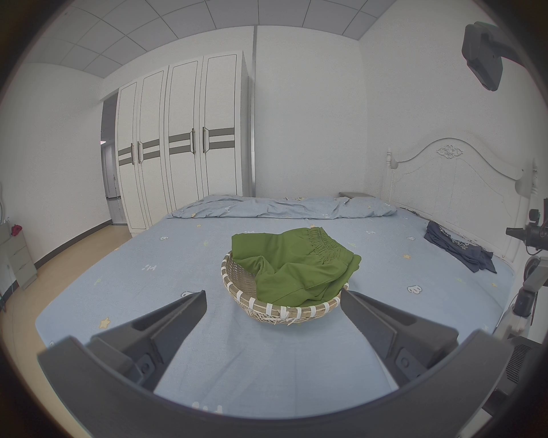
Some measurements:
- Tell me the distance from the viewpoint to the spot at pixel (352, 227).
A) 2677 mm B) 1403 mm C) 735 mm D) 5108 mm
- C) 735 mm
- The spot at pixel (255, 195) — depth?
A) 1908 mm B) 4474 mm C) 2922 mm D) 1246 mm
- A) 1908 mm
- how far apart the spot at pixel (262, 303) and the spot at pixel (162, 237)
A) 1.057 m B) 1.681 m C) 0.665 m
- C) 0.665 m
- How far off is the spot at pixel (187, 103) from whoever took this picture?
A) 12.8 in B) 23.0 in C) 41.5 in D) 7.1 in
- C) 41.5 in
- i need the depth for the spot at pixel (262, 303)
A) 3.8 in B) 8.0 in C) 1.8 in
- B) 8.0 in
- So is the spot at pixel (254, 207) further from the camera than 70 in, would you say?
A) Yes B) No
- B) No
